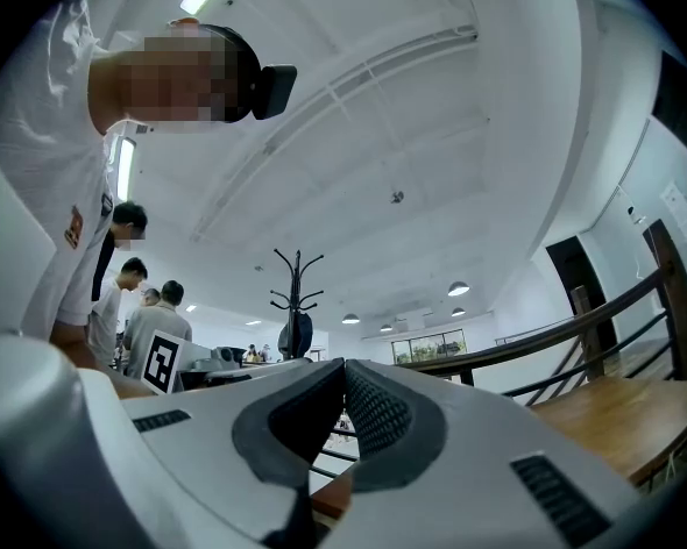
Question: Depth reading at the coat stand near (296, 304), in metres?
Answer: 1.2

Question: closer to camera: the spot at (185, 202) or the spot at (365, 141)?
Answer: spot at (365, 141)

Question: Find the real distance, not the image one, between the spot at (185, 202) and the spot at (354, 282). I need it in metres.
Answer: 5.7

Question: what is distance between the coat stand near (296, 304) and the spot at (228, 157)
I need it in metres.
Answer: 3.1

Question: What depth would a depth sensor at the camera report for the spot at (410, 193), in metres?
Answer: 3.6

